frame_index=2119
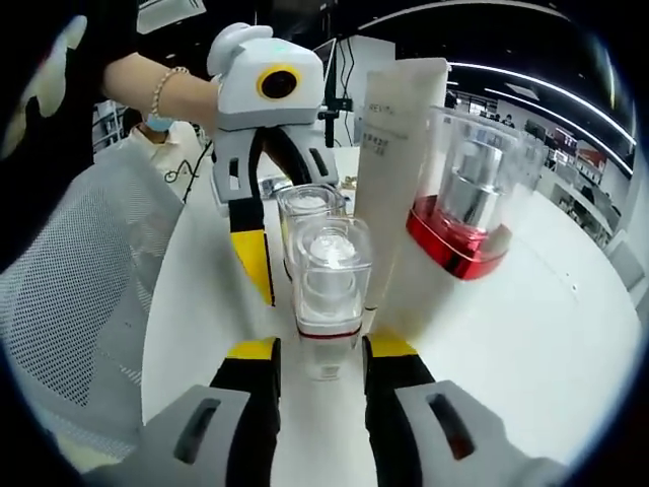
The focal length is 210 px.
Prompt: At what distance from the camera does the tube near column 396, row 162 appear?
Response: 8.9 cm

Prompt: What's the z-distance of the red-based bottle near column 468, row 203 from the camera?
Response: 5.5 cm

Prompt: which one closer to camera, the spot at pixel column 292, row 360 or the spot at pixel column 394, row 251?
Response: the spot at pixel column 394, row 251

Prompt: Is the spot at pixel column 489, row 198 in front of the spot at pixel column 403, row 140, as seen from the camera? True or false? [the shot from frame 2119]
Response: true

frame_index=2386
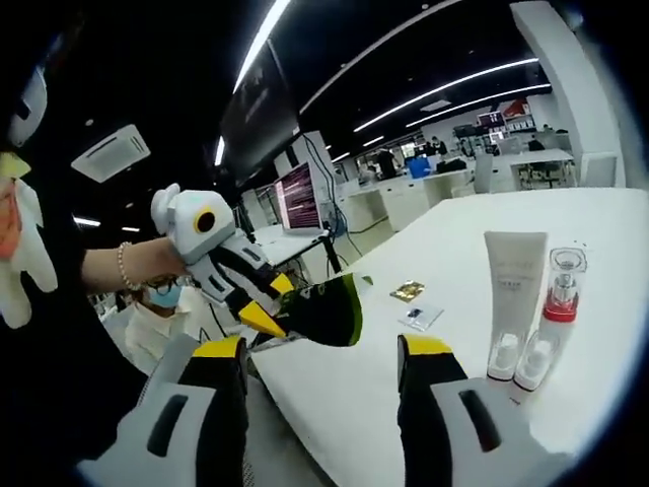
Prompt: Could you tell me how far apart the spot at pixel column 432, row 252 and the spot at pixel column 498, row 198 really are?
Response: 57.0 cm

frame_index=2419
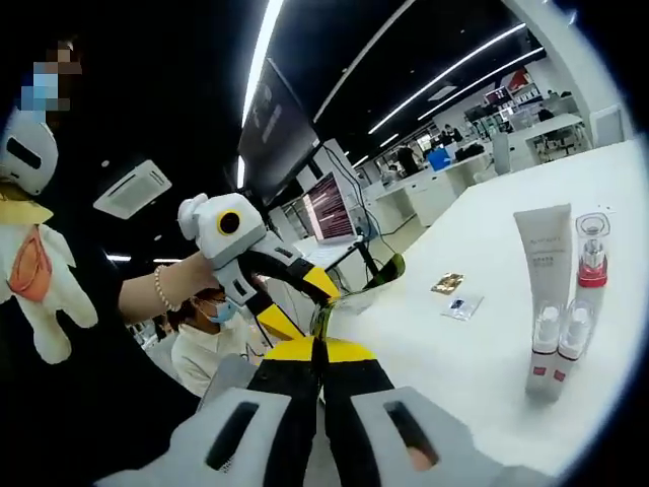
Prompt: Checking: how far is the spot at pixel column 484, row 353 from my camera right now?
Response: 20.5 cm

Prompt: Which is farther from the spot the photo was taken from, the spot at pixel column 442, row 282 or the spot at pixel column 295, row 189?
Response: the spot at pixel column 295, row 189

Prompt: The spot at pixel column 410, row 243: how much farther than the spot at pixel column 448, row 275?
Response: 235.0 cm

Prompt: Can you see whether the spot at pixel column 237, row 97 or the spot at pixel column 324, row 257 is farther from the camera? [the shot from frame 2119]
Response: the spot at pixel column 237, row 97

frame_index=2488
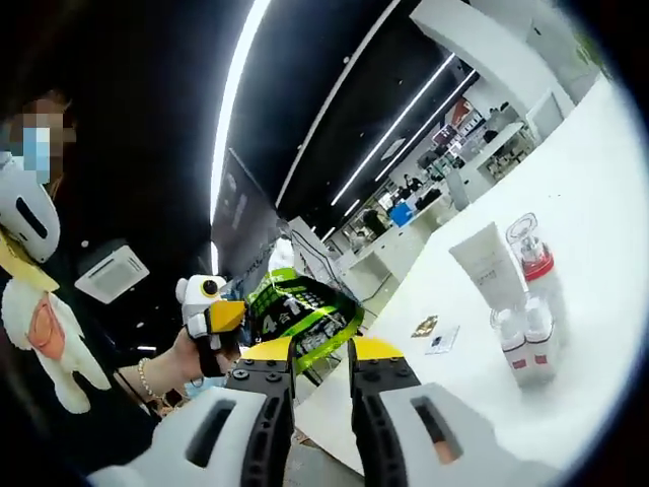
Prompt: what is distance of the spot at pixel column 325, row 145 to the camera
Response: 361.3 cm

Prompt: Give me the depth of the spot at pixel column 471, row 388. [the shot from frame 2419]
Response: 17.0 cm

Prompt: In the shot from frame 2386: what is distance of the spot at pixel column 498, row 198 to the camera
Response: 72.2 cm

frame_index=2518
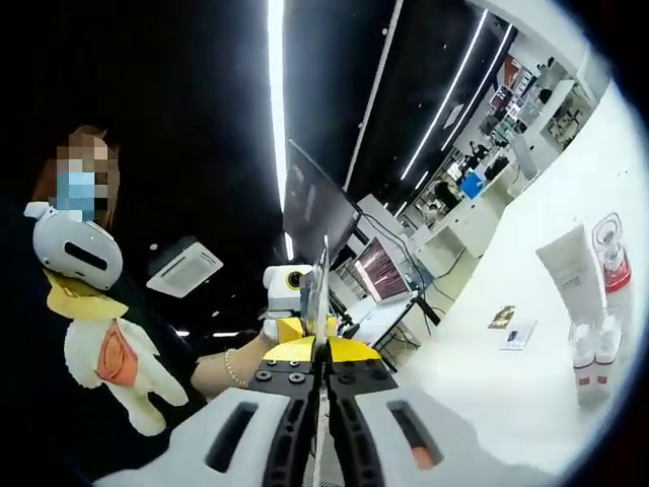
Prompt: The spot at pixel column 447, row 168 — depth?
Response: 505.8 cm

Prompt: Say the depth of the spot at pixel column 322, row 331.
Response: 10.5 cm

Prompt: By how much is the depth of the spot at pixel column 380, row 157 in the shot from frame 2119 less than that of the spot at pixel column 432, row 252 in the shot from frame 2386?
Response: 46.5 cm

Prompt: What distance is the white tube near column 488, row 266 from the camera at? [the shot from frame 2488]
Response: 16.7 cm

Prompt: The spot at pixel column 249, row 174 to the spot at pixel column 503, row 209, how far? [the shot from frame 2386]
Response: 104.6 cm

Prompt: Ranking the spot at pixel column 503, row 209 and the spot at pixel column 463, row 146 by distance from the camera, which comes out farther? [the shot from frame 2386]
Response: the spot at pixel column 463, row 146

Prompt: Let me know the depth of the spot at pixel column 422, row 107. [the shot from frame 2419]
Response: 444.1 cm

